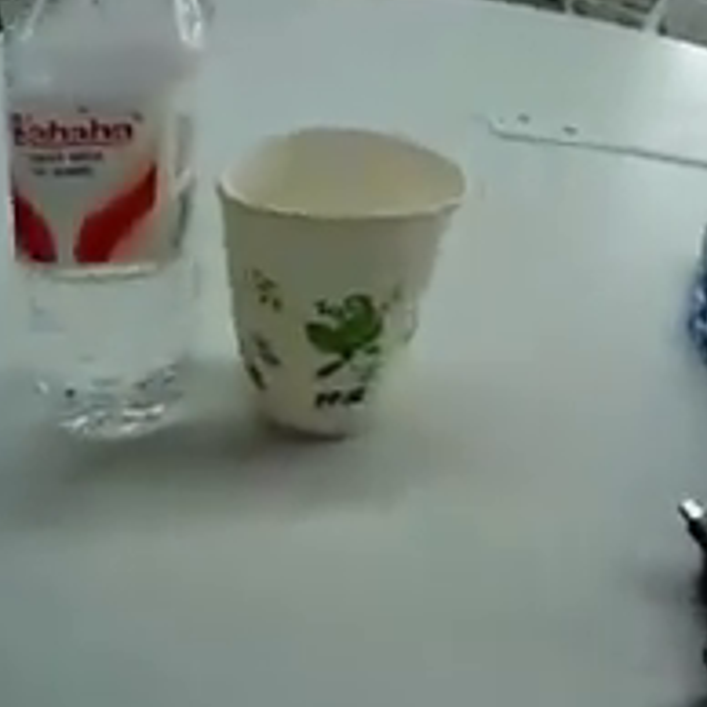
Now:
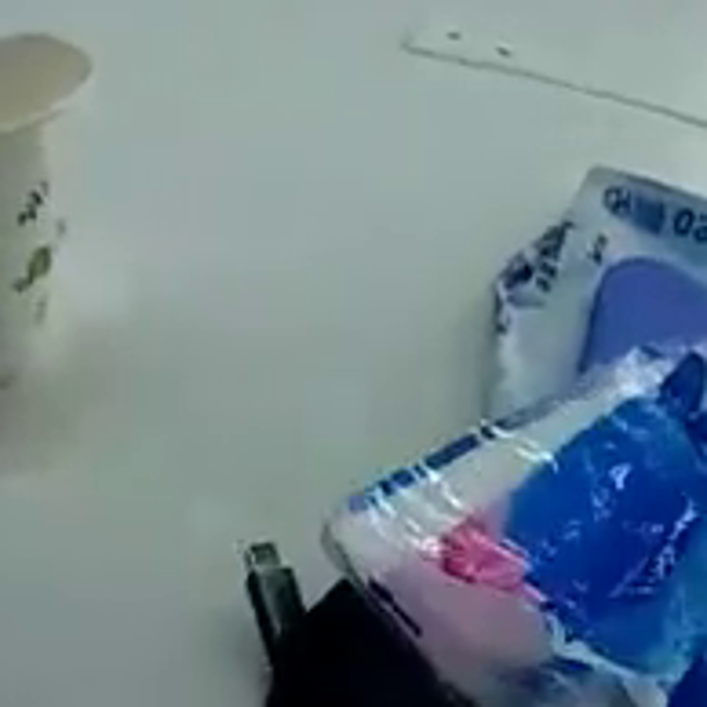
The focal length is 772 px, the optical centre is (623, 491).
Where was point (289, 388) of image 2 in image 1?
[592, 412]
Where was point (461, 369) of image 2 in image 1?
[695, 387]
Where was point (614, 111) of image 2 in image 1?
[672, 172]
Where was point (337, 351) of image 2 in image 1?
[608, 383]
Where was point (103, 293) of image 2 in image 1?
hidden
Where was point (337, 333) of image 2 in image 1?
[600, 370]
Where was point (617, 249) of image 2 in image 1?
out of view
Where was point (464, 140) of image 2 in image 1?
[589, 210]
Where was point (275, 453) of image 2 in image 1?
[611, 459]
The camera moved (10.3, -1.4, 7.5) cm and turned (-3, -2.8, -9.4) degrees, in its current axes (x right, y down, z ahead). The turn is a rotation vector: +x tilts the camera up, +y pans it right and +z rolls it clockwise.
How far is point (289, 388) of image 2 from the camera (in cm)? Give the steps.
Same point in image 1: (592, 412)
Lens distortion: too large to triangulate
Depth ~ 20.3 cm
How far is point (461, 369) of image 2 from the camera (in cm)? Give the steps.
Same point in image 1: (695, 387)
Lens distortion: small
Corrected for the turn = (695, 387) rotated by (3, 2.8, 9.4) degrees = (753, 361)
Shift in x = 753 - 461 = 292 px
Pixels from centre = 753 - 623 = 130 px
Depth = (focal length * move right - pixels from centre * move ahead) / shift = (772 * 10.3 - 130 * 7.5) / 292 = (7951.6 - 975) / 292 = 6976.6 / 292 = 23.9 cm
